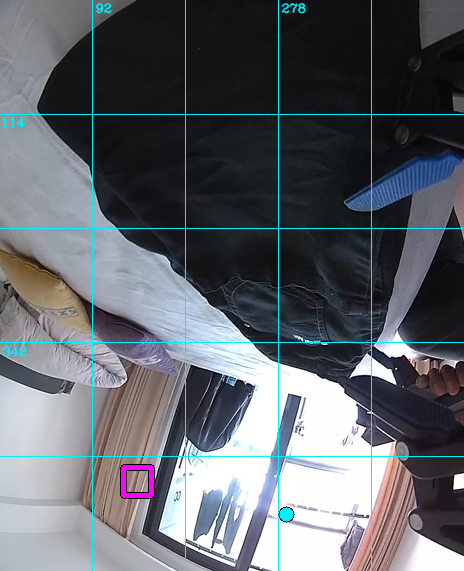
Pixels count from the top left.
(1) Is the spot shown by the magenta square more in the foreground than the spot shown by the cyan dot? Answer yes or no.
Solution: yes
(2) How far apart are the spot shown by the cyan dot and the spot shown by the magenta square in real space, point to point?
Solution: 174.2 centimetres
